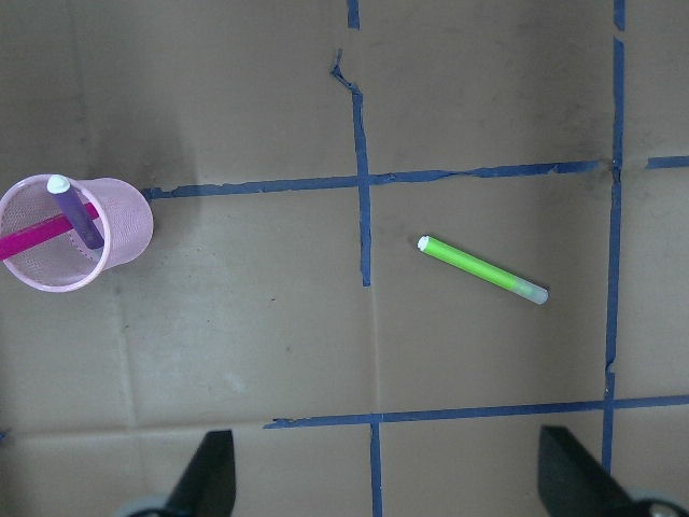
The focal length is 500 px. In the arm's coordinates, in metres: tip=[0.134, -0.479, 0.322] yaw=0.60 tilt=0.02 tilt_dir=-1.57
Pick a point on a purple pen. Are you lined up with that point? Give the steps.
Purple pen: at (66, 196)
Spot straight below the gripper: (363, 283)
Error right in the image ≈ -0.215 m
Error up in the image ≈ 0.086 m
Image right, in the arm's axes = (cos(yaw), sin(yaw)) = (cos(0.60), sin(0.60)) = (0.825, 0.565)
Image up, in the arm's axes = (-sin(yaw), cos(yaw)) = (-0.565, 0.825)
Move = error right * image right + error up * image up = -0.215 * (0.825, 0.565) + 0.086 * (-0.565, 0.825) = (-0.226, -0.051) m
Goal = tip + move = (0.134, -0.479) + (-0.226, -0.051) = (-0.092, -0.530) m
Length of the move = sqrt((-0.226)^2 + (-0.051)^2) = 0.232 m
Lined up (within 0.02 m)? 0.232 >= 0.02, so no
